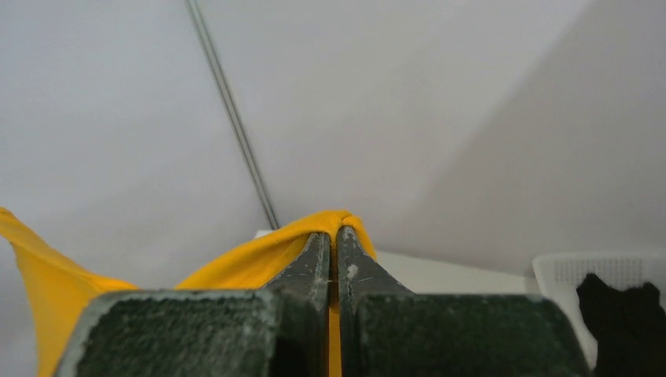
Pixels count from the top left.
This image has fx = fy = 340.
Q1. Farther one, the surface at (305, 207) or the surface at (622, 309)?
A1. surface at (305, 207)

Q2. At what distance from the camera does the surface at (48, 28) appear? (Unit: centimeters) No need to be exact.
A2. 72

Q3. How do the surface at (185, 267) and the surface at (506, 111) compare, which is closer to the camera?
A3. surface at (506, 111)

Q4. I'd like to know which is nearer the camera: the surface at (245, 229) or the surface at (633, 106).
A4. surface at (633, 106)

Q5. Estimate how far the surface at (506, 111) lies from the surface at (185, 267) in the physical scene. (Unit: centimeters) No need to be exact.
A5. 98

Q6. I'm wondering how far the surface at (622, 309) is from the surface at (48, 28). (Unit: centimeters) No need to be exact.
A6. 135

